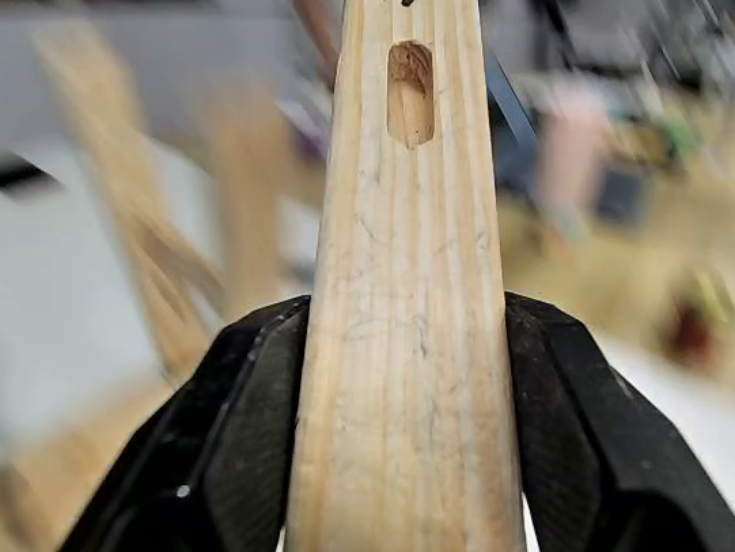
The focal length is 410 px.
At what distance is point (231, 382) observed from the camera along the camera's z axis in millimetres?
63

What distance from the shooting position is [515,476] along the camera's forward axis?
0.07 metres

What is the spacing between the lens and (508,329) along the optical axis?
81 millimetres

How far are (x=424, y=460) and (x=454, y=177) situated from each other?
6.2cm

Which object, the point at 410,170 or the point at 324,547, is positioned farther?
the point at 410,170

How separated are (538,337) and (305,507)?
0.162 feet

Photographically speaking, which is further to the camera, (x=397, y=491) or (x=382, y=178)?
(x=382, y=178)

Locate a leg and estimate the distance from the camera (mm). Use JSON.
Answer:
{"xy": [409, 197], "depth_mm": 95}

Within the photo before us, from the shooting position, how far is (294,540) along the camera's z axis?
68 millimetres

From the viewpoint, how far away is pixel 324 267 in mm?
90

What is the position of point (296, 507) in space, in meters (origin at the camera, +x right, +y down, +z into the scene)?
(-0.012, 0.040, 0.070)

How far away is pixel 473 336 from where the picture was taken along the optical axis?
0.259 feet

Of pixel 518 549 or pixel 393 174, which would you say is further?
pixel 393 174

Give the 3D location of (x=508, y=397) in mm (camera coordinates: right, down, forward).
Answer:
(26, 23, 74)

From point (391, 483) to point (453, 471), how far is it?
11 mm

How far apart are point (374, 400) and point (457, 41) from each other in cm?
9.7

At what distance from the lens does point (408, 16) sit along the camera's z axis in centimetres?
11.7

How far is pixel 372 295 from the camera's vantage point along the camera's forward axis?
0.278 feet
